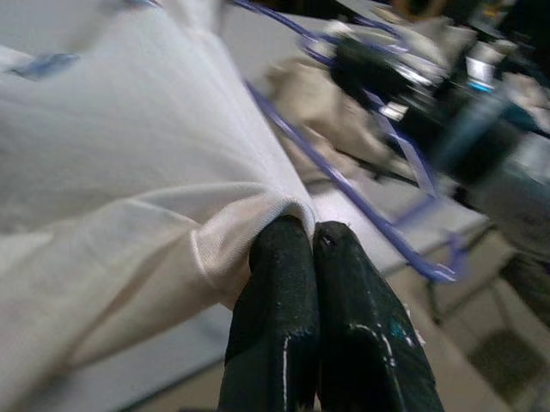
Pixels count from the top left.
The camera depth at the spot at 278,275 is 6.6 centimetres.
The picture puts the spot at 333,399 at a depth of 6.3 centimetres.
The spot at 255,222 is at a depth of 8.3 centimetres.
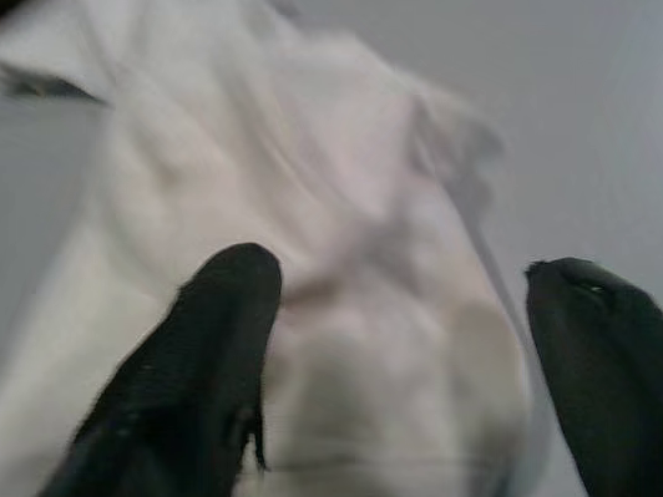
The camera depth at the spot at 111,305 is 16.0 centimetres.
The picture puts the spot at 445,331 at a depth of 12.8 centimetres.
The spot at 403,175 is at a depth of 14.3 centimetres.
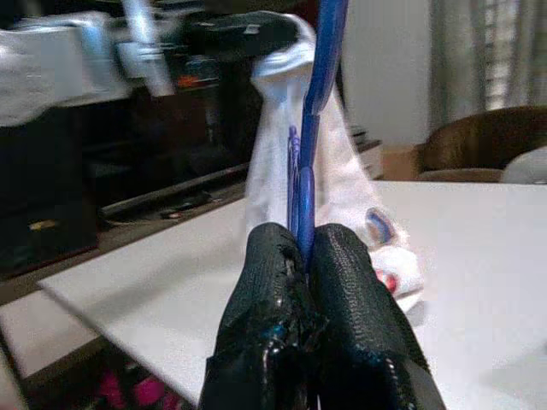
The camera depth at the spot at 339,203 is 31.8 centimetres.
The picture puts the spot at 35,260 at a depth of 87.6 centimetres.
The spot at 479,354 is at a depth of 27.7 centimetres.
